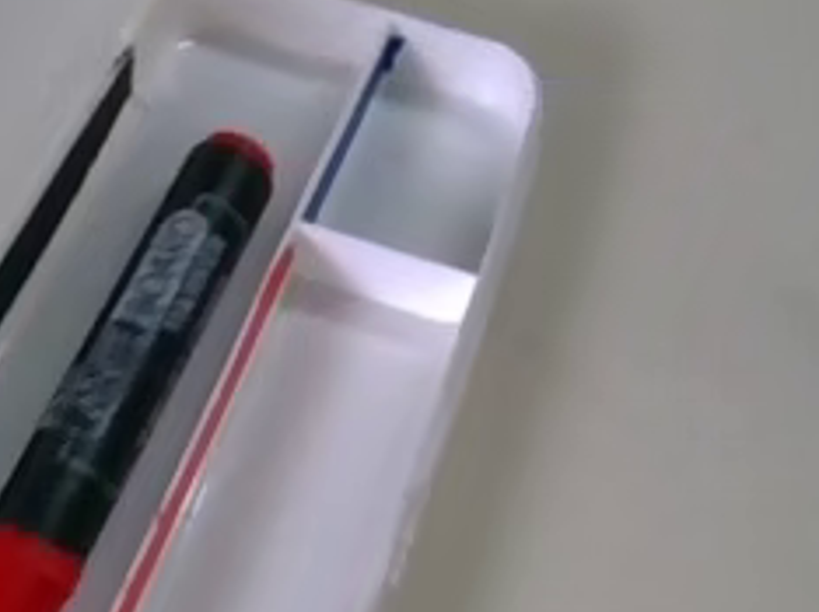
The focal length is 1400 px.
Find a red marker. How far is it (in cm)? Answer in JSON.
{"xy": [89, 435], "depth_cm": 23.0}
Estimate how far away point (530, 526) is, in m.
0.244
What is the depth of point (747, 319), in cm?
27.5
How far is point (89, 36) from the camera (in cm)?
28.2
